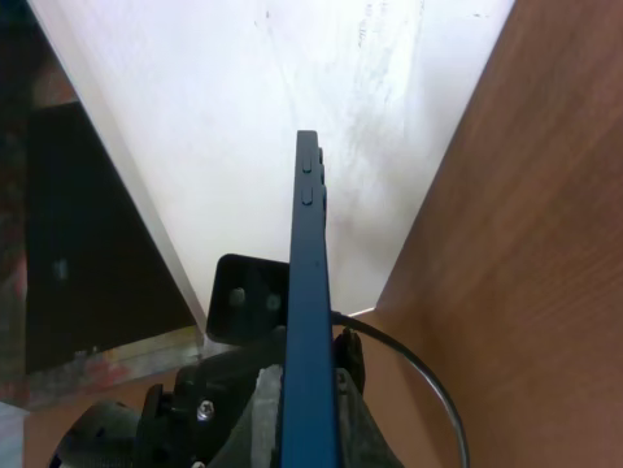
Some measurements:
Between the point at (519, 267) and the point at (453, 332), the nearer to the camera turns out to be the point at (519, 267).
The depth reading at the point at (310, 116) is forty-two centimetres.
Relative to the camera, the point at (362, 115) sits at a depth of forty-four centimetres.
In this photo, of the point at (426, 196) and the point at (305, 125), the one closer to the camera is the point at (305, 125).
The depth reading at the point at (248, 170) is forty-six centimetres.
